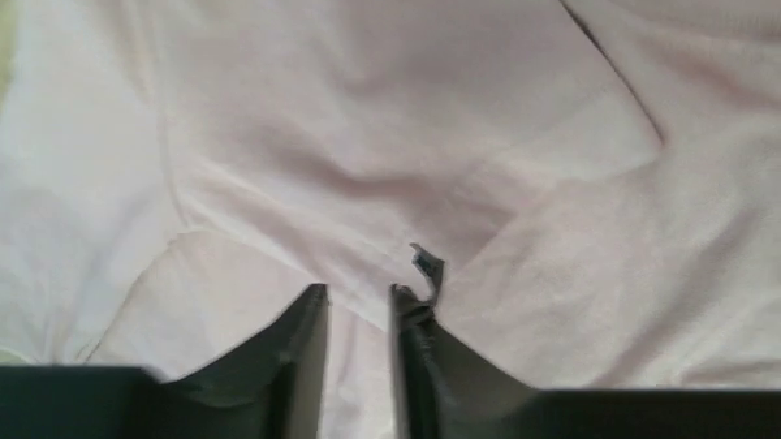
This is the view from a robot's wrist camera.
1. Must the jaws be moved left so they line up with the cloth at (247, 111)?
Yep
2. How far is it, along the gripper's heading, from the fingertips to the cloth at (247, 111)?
100 mm
